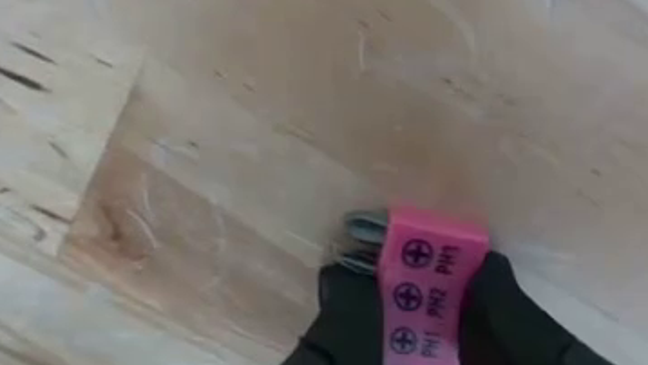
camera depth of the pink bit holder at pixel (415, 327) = 10 cm
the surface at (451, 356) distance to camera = 10 cm
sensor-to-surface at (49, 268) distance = 10 cm
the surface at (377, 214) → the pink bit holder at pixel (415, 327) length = 2 cm
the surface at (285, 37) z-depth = 9 cm
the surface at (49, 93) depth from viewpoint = 9 cm
